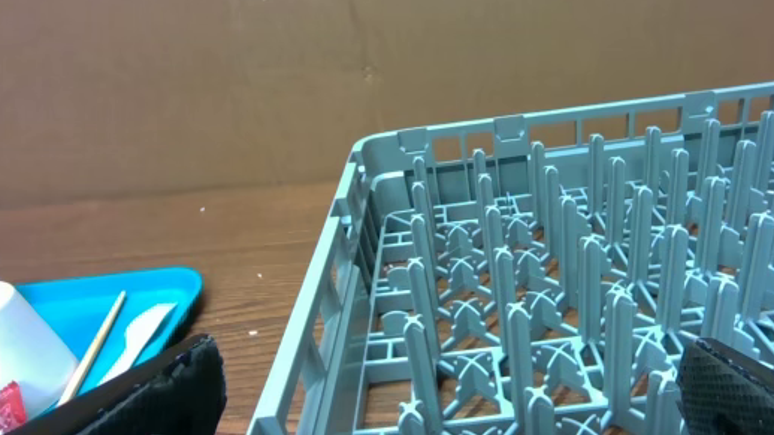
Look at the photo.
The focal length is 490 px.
Q: So is the red wrapper left of the fingers, or right of them? Tell me briefly.
A: Left, judging by the image.
Q: How far ahead of your fingertips is the red wrapper, counting only the way the gripper faces? [cm] Tell me briefly.
A: Something like 14 centimeters.
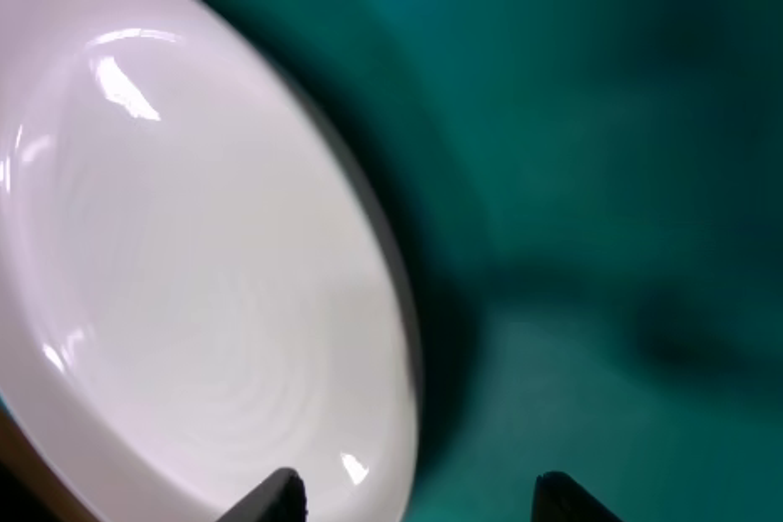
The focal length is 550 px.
Q: So is the plate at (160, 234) left of the fingers, or right of them? Tell me briefly.
A: Left, judging by the image.
Q: How far ahead of your fingertips is the plate, counting only the way the gripper faces? [cm] Tell me briefly.
A: Something like 8 centimeters.
